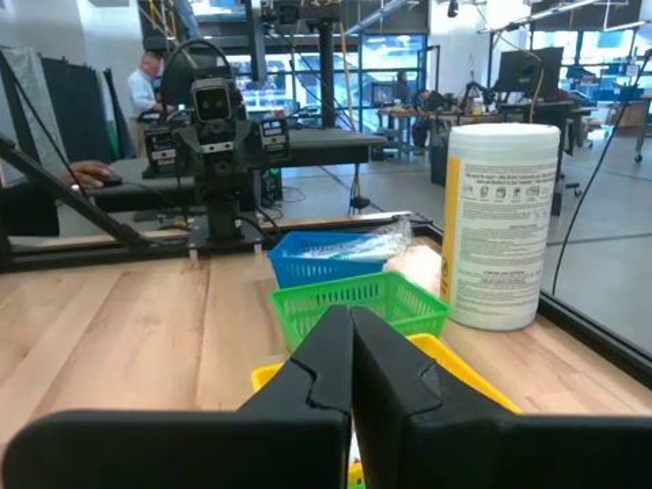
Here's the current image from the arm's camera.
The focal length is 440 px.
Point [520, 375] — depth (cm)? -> 40.6 cm, roughly.
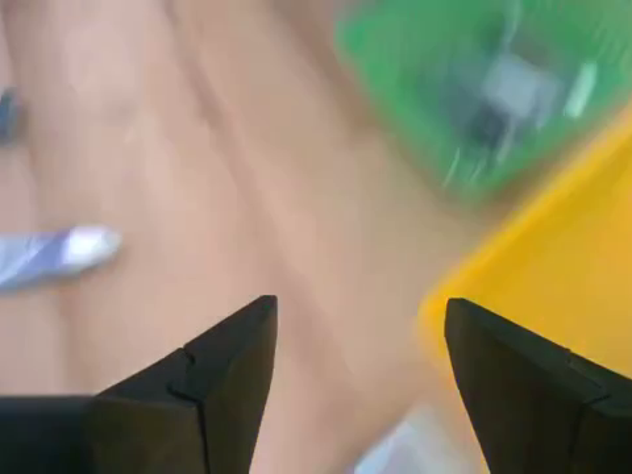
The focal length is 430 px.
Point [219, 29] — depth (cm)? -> 31.0 cm, roughly.
